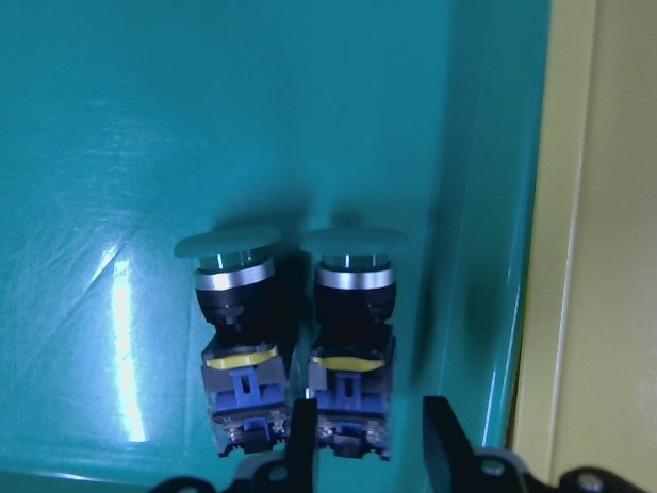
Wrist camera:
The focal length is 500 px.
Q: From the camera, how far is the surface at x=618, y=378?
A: 20.5 cm
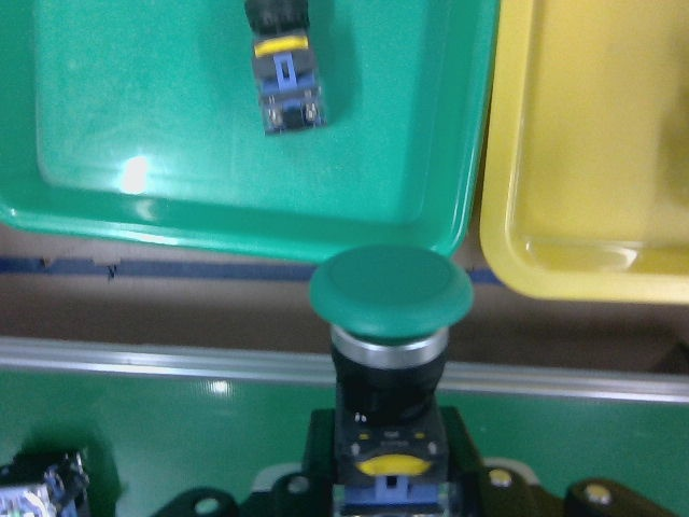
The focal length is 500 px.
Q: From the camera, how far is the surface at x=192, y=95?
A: 26.2 cm
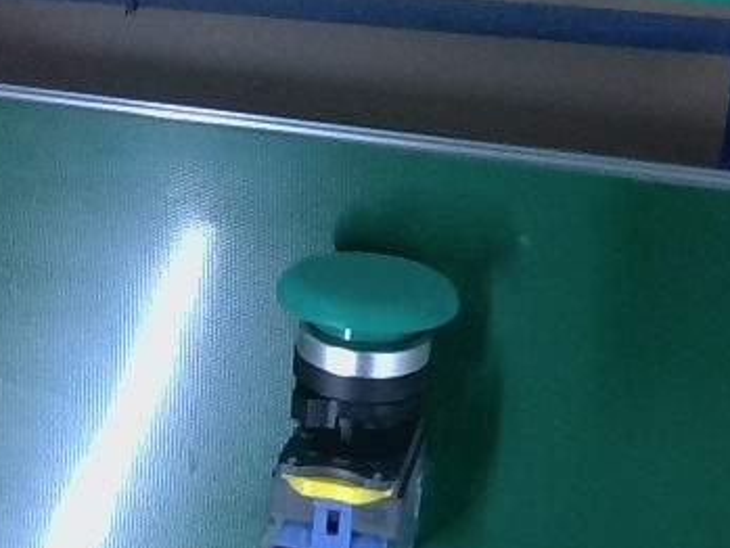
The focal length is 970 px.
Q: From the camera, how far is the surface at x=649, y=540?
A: 22.6 cm
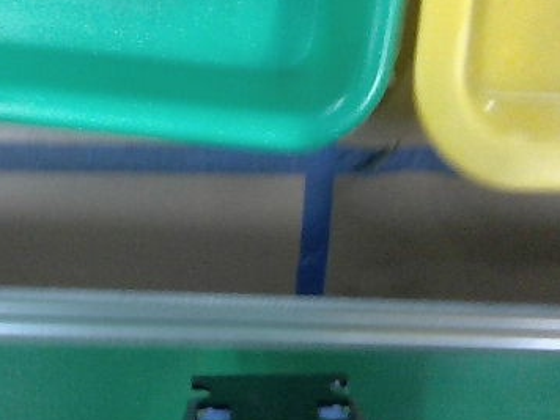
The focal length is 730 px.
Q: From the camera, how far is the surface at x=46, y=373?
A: 18.3 cm
